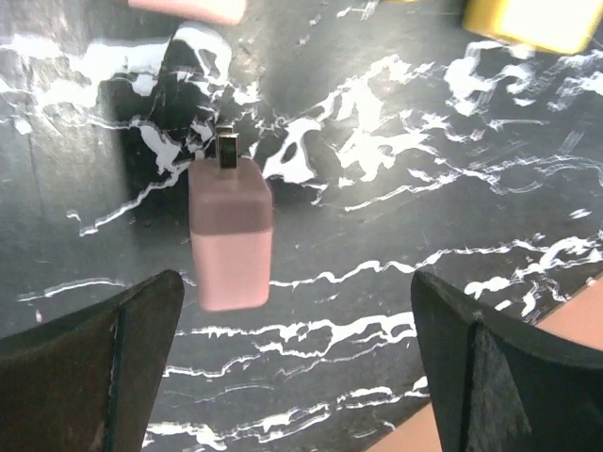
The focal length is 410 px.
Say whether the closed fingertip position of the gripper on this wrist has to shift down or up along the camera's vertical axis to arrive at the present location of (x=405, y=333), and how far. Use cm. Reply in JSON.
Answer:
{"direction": "down", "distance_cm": 4.3}

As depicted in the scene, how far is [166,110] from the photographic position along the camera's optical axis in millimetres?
152

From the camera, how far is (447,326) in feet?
0.351

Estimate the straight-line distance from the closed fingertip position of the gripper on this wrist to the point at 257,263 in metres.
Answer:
0.016

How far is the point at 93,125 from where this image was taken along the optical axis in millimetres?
148

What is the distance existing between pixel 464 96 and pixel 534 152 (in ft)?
0.180

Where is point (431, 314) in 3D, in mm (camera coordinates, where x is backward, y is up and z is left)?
(-121, -27, -39)

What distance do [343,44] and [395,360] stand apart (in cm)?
17.7

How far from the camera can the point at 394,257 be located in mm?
208

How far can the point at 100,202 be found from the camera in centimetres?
16.1

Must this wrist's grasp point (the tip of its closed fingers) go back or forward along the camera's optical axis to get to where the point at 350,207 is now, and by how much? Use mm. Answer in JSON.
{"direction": "forward", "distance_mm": 39}

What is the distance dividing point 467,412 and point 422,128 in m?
0.125

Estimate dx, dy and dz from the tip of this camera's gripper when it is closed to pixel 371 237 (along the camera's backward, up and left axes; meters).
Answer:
(-0.050, 0.013, -0.037)

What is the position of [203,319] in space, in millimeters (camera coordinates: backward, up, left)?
(-195, -45, 46)

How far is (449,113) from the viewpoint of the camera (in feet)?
0.593

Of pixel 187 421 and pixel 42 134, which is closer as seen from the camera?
pixel 42 134

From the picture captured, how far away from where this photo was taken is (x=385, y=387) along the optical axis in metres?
0.249

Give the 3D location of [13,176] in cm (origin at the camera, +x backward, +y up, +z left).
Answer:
(-14.9, 1.8, 10.3)

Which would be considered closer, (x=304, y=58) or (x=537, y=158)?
(x=304, y=58)

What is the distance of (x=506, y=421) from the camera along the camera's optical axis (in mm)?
74

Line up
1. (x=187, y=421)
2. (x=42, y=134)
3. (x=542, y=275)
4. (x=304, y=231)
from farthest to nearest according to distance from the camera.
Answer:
(x=542, y=275)
(x=187, y=421)
(x=304, y=231)
(x=42, y=134)

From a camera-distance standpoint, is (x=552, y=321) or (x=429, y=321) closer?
(x=429, y=321)

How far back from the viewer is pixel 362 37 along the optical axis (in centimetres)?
15.8

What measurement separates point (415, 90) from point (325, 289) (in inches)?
4.02

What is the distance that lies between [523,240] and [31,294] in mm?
243

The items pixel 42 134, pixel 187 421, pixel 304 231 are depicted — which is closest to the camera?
pixel 42 134

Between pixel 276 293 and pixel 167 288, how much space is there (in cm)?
7.2
